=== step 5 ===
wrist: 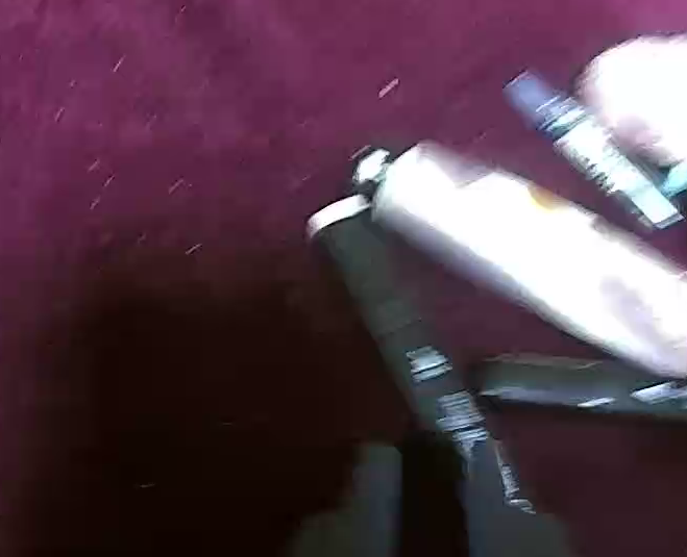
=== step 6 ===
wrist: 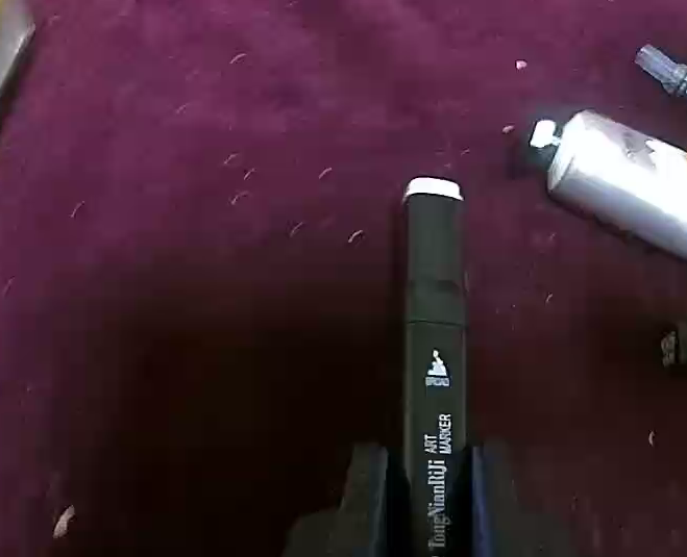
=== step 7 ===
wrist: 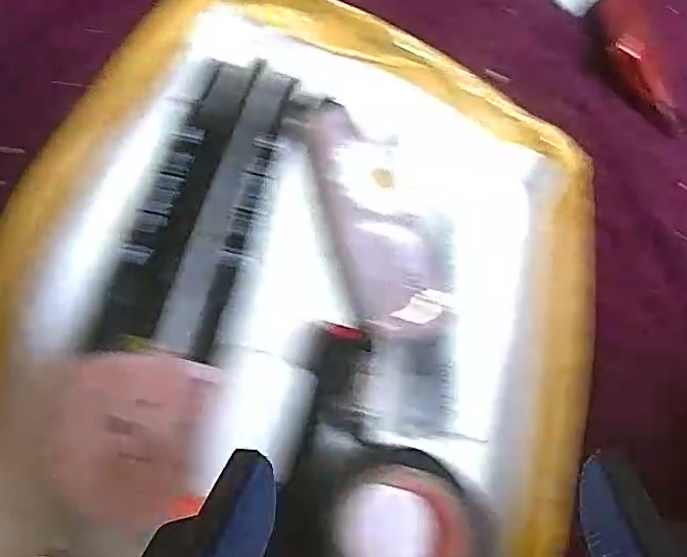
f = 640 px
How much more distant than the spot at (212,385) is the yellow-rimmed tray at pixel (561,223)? 0.081 metres
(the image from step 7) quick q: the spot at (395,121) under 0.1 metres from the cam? no
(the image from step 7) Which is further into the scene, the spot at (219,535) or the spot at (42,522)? the spot at (42,522)
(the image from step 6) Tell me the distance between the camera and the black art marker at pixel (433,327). 0.129 metres
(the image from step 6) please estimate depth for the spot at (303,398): 0.135 metres
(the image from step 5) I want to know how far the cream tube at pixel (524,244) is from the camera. 0.159 metres
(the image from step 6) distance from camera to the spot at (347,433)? 0.132 metres
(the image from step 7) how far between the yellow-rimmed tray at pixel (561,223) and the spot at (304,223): 0.117 metres
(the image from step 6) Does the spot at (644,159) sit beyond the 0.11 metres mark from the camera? yes
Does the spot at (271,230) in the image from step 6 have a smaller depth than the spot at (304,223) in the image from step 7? yes
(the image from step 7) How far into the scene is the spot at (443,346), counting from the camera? 0.243 metres
